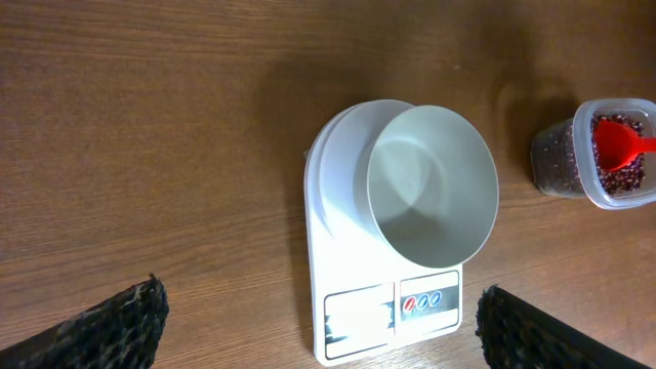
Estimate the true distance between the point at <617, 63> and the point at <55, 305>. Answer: 73.2 cm
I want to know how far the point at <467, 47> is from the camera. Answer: 38.5 cm
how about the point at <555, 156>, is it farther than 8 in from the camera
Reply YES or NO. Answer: YES
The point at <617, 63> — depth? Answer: 50.1 cm
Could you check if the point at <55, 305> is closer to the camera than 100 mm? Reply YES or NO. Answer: NO
